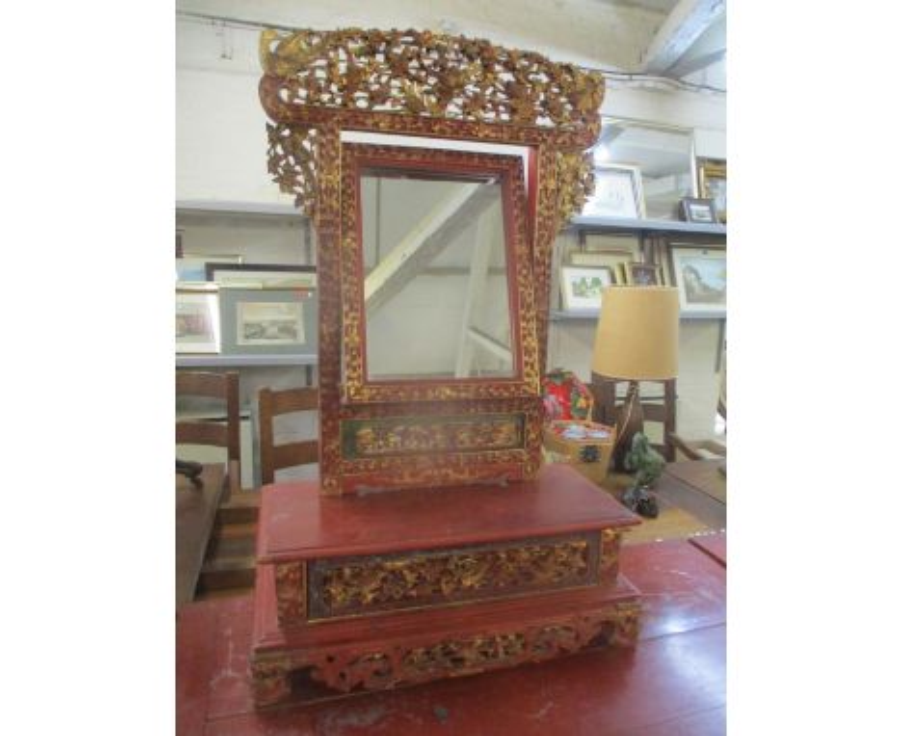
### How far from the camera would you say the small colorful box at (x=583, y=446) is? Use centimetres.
160.3 cm

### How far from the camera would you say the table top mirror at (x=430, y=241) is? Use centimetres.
95.5 cm

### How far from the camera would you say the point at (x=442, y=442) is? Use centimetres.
91.8 cm

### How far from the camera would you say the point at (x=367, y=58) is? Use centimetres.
88.3 cm

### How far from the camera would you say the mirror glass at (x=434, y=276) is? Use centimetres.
98.2 cm

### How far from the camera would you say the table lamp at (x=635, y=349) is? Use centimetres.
148.9 cm

